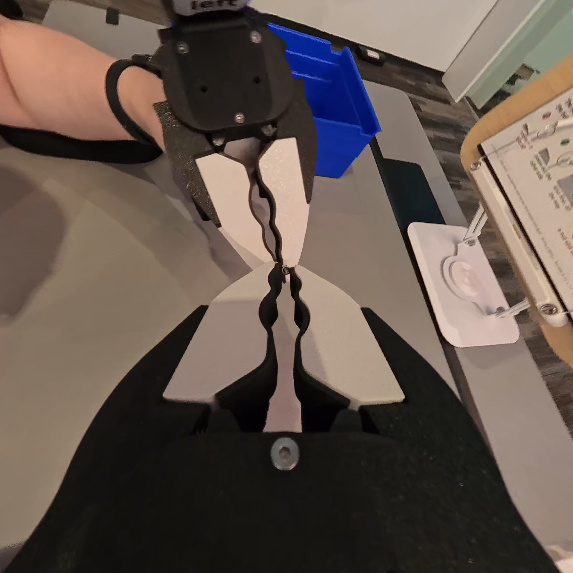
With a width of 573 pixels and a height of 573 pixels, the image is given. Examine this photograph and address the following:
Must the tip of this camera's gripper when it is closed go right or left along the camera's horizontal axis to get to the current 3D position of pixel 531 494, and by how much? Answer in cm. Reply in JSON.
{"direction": "right", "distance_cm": 31.1}

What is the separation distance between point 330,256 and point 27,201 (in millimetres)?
379

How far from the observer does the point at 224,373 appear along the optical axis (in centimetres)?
6.9

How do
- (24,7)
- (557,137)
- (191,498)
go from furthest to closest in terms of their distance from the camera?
(24,7), (557,137), (191,498)

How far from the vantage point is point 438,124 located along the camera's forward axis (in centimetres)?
225.7

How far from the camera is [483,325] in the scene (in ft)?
1.280

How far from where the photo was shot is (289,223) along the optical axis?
0.158 metres

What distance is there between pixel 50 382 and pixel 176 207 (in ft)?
0.759

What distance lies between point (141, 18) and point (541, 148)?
2488 mm

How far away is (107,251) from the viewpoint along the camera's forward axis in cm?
28.0

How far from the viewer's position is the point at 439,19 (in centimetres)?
224.4

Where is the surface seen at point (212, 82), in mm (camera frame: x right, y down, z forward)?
(-41, -112, 132)

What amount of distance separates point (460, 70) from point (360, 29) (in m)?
1.170

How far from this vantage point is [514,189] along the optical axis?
0.915 ft

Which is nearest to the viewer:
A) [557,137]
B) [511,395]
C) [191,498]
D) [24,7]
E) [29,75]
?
[191,498]

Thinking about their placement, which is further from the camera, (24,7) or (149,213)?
(24,7)

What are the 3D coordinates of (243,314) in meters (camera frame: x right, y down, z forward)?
(-0.016, 0.010, 0.090)

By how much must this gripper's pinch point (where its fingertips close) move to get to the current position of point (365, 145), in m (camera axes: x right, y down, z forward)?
(0.121, -0.205, 0.225)

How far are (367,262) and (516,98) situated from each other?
0.860ft

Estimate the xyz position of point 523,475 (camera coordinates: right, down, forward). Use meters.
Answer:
(0.308, 0.246, 0.312)

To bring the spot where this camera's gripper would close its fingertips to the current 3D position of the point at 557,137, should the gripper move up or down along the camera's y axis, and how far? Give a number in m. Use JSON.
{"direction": "up", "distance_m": 0.151}

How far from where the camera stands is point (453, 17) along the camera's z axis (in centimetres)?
223.8

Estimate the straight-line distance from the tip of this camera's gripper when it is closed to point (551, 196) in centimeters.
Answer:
31.6

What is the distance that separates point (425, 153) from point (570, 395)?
1.795 meters

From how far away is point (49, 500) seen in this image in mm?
194

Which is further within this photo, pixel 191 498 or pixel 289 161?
pixel 289 161

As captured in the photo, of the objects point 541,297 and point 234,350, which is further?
point 541,297
